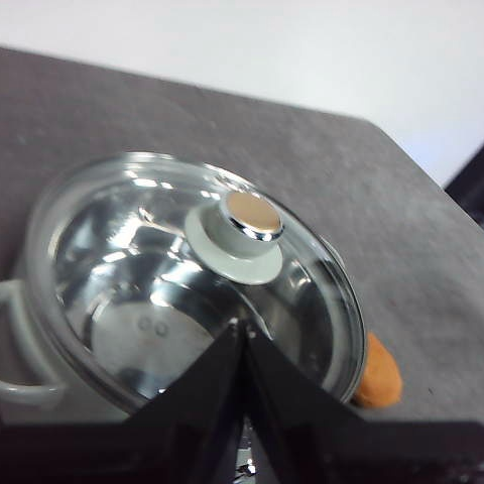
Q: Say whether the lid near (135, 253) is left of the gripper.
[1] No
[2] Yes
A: [2]
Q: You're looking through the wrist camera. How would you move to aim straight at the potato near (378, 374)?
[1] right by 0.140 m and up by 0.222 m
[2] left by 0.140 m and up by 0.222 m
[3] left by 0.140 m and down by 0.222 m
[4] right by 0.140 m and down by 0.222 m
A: [4]
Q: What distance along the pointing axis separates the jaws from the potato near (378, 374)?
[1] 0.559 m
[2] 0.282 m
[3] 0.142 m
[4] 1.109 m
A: [2]
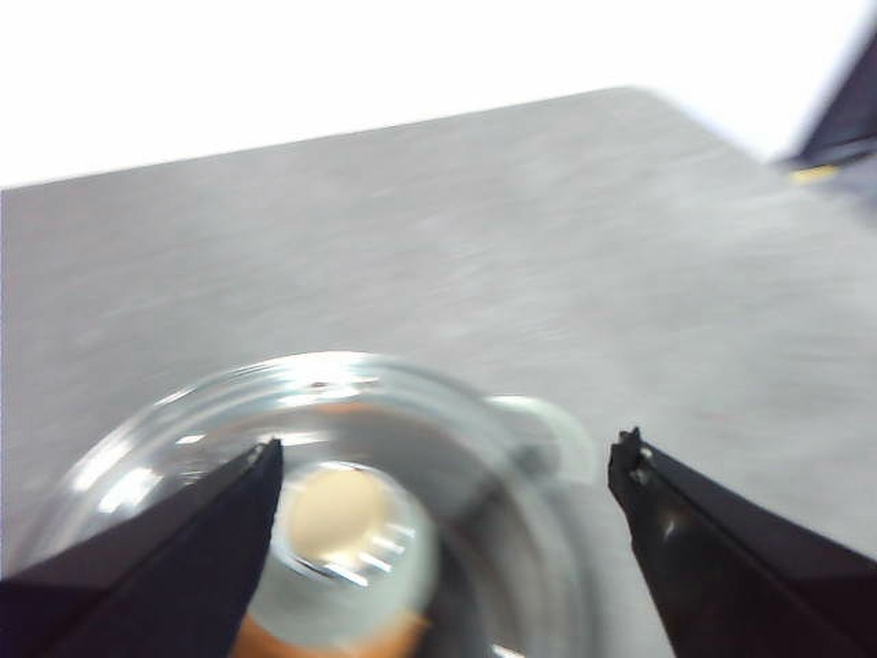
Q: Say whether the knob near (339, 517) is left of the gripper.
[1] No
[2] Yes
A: [2]
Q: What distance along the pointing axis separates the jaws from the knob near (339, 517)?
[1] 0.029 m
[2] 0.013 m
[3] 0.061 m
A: [3]
